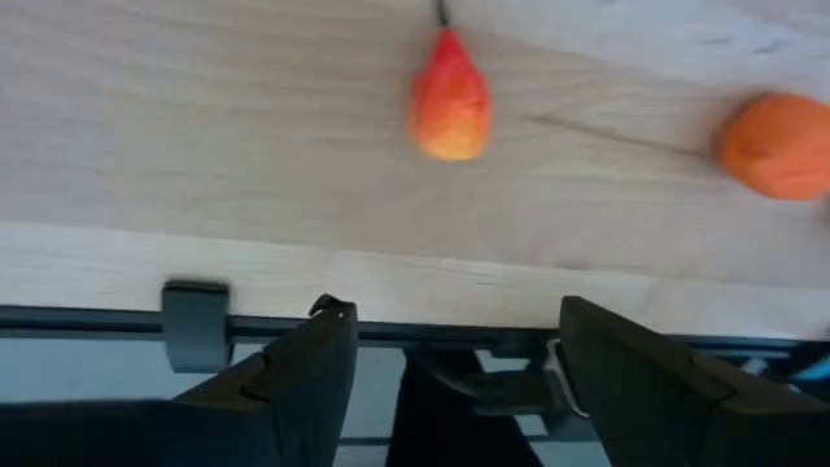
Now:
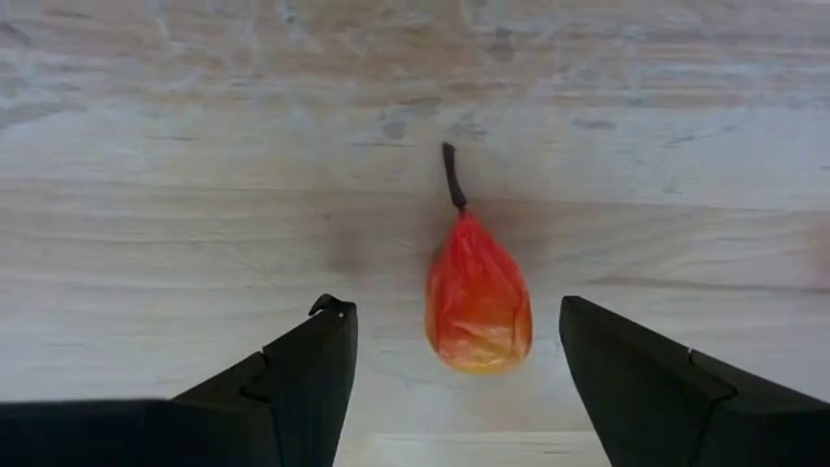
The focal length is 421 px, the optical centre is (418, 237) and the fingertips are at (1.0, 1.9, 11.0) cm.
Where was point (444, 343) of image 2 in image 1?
[422, 125]
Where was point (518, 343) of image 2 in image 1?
[478, 127]
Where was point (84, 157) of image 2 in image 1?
out of view
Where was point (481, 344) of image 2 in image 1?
[451, 125]
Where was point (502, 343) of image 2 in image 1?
[468, 128]
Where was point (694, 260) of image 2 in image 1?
[606, 110]
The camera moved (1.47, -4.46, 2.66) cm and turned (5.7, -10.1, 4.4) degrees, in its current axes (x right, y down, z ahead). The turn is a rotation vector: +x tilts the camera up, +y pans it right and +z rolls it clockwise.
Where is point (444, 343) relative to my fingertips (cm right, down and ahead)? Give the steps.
In image 1: (422, 125)
Lens distortion: small
Corrected for the turn = (422, 125) rotated by (-5.7, 10.1, -4.4) degrees = (489, 165)
Parallax in y = 165 - 343 = -178 px
Pixels from centre = 165 - 237 = -72 px
Depth = (focal length * move down - pixels from centre * move ahead) / parallax = (421 * (-4.46) - (-72) * 2.66) / (-178) = (-1877.66 - (-191.52)) / (-178) = -1686.14 / (-178) = 9.5 cm
Right of the camera = (x - centre x) * depth / focal length = (444 - 418) * 9.5 / 421 = 0.6 cm
Down from the camera = (y - centre y) * depth / focal length = (343 - 237) * 9.5 / 421 = 2.4 cm
Offset = (right, down, depth) - fingertips = (0.6, 2.4, 9.5) - (1.0, 1.9, 11.0) = (-0.4, 0.5, -1.5) cm
Between the fingers? yes
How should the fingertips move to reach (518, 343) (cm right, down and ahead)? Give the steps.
In image 1: (478, 127)
Lens distortion: small
Corrected for the turn = (478, 127) rotated by (-5.7, 10.1, -4.4) degrees = (547, 160)
Parallax in y = 160 - 343 = -183 px
Pixels from centre = 160 - 237 = -77 px
Depth = (focal length * move down - pixels from centre * move ahead) / parallax = (421 * (-4.46) - (-77) * 2.66) / (-183) = (-1877.66 - (-204.82)) / (-183) = -1672.84 / (-183) = 9.1 cm
Right of the camera = (x - centre x) * depth / focal length = (518 - 418) * 9.1 / 421 = 2.2 cm
Down from the camera = (y - centre y) * depth / focal length = (343 - 237) * 9.1 / 421 = 2.3 cm
Offset = (right, down, depth) - fingertips = (2.2, 2.3, 9.1) - (1.0, 1.9, 11.0) = (1.2, 0.4, -1.9) cm
Between the fingers? yes
